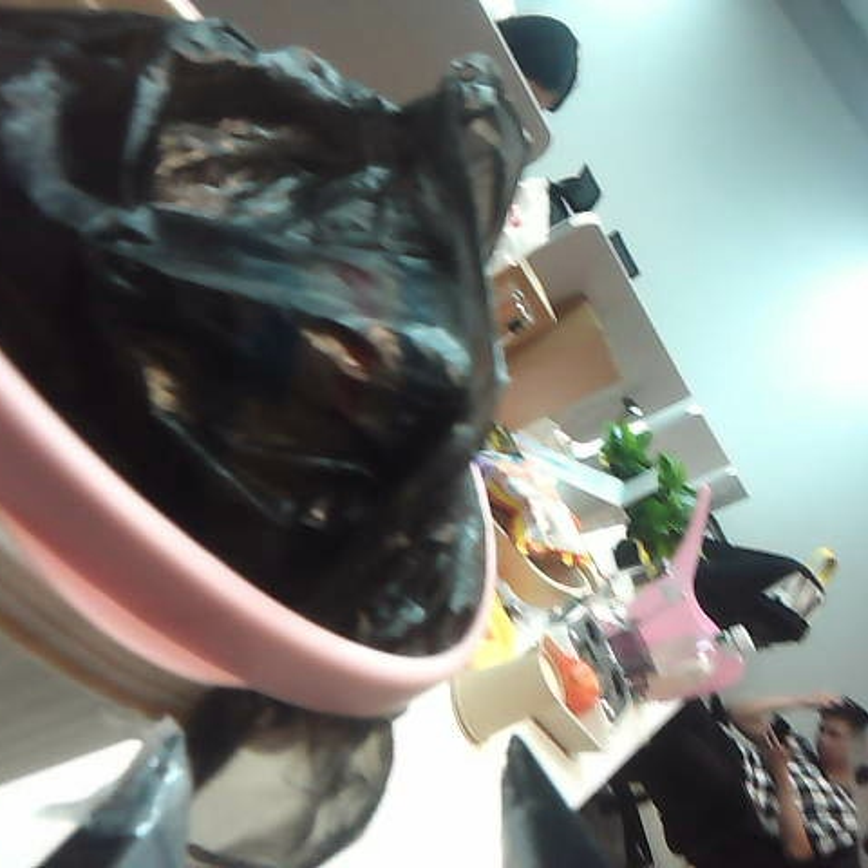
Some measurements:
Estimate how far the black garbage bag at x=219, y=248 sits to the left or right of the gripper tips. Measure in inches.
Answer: 1.2 inches to the left, roughly.
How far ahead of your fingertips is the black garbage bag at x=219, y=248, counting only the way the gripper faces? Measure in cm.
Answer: It's 9.1 centimeters.
